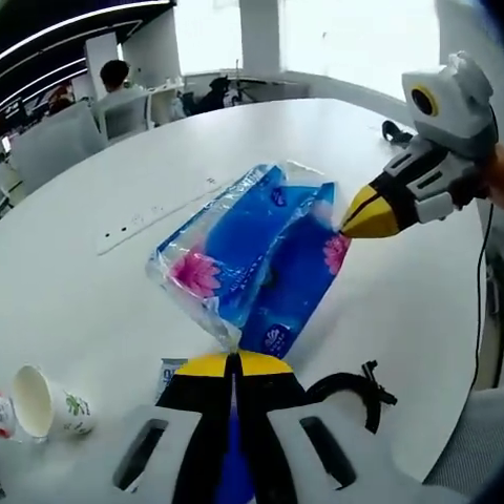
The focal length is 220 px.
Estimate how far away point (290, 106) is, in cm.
92.7
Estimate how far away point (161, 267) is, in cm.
13.7
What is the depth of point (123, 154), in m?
0.62
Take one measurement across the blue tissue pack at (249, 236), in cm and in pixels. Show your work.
True size ≈ 11.0 cm
Edge pixels: (212, 199), (317, 304)
Apparent size = √((317 − 212)² + (304 − 199)²) = 148 px
